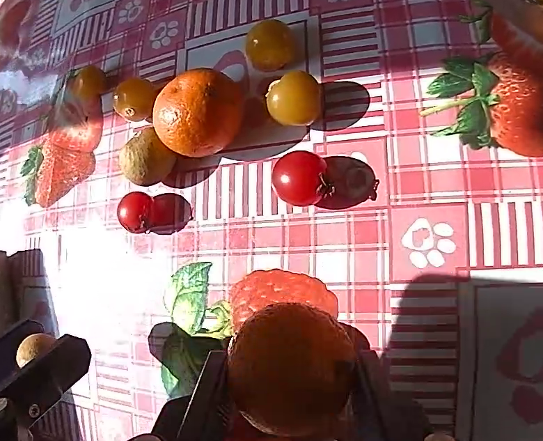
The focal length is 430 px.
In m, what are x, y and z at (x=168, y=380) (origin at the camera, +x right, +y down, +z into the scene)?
(-0.049, 0.074, 0.188)

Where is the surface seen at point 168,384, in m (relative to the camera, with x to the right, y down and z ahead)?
(-0.049, 0.077, 0.188)

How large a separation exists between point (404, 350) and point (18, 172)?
0.265 metres

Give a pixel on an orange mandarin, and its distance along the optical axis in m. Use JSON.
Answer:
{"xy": [291, 370], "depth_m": 0.099}

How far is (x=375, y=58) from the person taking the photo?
0.170 m

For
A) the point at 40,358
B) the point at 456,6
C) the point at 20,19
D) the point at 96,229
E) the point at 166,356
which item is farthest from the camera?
the point at 20,19

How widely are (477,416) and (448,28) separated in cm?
15.7

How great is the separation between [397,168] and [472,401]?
3.68 inches

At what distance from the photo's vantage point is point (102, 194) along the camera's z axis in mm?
220

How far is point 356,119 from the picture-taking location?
0.170 meters

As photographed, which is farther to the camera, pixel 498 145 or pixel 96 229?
pixel 96 229

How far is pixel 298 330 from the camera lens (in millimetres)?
104

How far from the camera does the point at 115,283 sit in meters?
0.208

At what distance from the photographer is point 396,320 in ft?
0.498

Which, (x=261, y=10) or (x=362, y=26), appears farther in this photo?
(x=261, y=10)

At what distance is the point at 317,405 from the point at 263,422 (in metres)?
0.015

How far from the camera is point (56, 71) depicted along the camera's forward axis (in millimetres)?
258

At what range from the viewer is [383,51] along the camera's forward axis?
16.9cm
